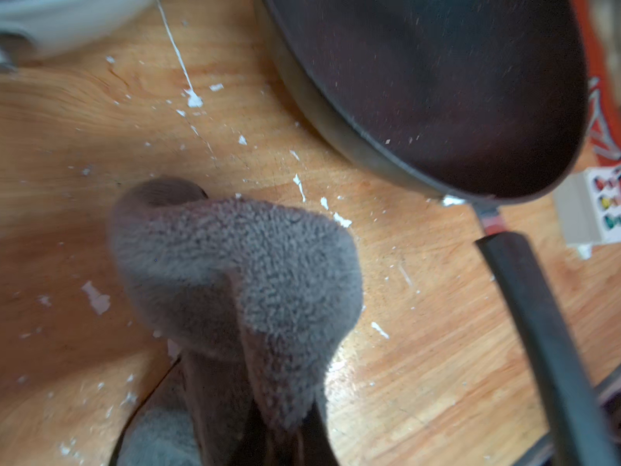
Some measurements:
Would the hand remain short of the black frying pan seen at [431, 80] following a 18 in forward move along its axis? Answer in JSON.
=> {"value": false}
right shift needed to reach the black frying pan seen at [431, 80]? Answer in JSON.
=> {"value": true}
